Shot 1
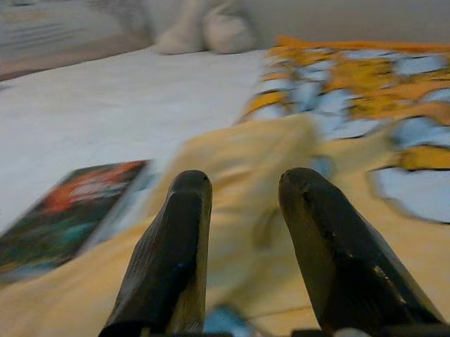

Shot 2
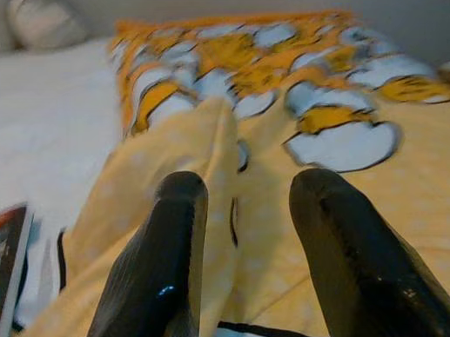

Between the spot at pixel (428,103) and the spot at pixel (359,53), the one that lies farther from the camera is the spot at pixel (359,53).
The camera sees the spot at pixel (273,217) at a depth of 323 mm.
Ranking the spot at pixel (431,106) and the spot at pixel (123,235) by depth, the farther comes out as the spot at pixel (431,106).
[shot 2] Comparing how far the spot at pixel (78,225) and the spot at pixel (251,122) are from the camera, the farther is the spot at pixel (251,122).
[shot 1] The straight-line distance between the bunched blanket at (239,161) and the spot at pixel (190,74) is 819 mm.
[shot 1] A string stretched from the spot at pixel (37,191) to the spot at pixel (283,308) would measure 387 mm.
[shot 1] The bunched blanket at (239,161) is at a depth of 215 mm.
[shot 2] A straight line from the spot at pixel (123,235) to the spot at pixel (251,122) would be 268 mm long.
